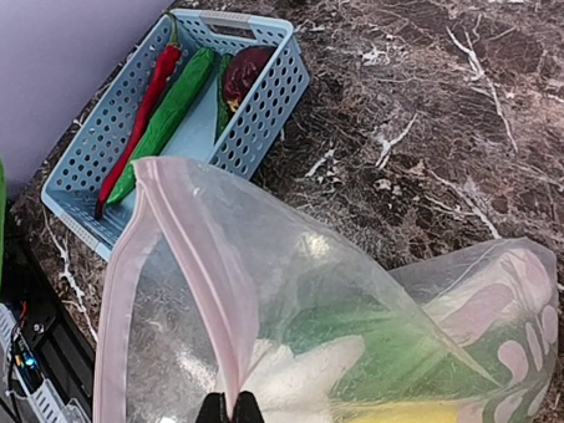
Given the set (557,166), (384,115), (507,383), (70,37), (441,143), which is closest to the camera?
(507,383)

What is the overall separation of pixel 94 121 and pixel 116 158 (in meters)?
0.062

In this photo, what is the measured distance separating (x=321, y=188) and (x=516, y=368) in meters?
0.246

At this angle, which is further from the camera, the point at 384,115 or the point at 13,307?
the point at 13,307

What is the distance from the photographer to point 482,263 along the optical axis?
0.940 ft

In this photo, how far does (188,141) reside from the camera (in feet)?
1.647

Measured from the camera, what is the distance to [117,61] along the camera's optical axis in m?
0.684

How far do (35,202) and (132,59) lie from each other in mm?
288

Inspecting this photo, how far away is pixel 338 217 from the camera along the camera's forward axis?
1.306ft

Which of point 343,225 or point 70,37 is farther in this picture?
point 70,37

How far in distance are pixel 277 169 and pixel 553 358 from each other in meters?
0.315

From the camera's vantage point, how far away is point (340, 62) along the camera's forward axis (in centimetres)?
46.8

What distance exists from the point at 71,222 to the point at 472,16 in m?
0.500

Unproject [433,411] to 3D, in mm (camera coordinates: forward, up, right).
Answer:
(214, -112, 88)

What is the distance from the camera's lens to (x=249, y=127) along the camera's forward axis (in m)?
0.410

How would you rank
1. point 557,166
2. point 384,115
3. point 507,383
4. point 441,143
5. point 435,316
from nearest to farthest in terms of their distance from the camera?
point 507,383 → point 435,316 → point 557,166 → point 441,143 → point 384,115

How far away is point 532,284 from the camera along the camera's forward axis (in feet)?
0.857

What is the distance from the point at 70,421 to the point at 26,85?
0.508 meters

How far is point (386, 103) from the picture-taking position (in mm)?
424

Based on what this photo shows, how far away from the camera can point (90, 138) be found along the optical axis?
1.581ft

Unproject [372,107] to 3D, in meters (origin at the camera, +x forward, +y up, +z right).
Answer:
(0.429, 0.107, 0.096)

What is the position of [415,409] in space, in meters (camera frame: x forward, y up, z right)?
(0.216, -0.111, 0.077)

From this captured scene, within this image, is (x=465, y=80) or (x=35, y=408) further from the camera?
(x=35, y=408)
